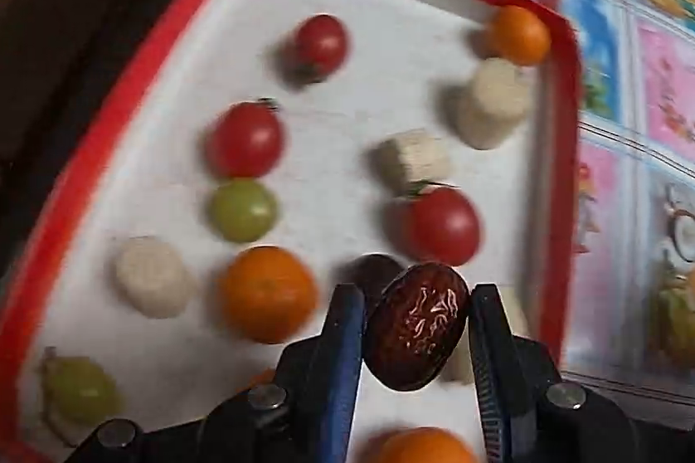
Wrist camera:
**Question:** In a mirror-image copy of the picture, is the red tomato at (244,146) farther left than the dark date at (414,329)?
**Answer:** no

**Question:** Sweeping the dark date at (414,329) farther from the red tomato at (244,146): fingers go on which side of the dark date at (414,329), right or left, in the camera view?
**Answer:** left

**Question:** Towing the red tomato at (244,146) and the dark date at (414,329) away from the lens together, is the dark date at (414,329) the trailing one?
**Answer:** yes

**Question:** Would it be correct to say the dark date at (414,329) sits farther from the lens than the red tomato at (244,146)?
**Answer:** no

